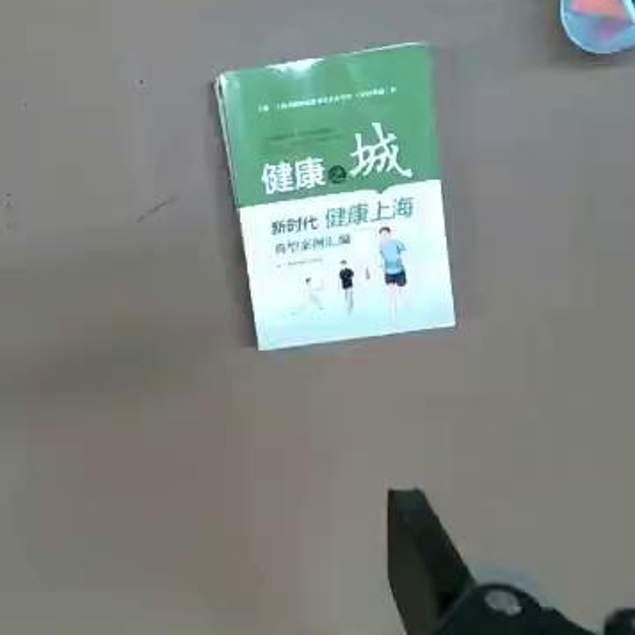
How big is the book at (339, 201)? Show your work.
Actual span ≈ 23.9 cm
Edges: (321, 59), (357, 337)
Span in pixels = √((357 - 321)² + (337 - 59)²) = 280 px
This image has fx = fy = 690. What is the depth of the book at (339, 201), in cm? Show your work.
Distance = focal length · actual span / span in pixels = 690 · 23.9 / 280 = 58.9 cm
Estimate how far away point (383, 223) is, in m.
0.588
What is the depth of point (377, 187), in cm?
58.2
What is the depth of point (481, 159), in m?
0.620
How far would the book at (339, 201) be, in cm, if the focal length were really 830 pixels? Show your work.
Distance = focal length · actual span / span in pixels = 830 · 23.9 / 280 = 70.8 cm
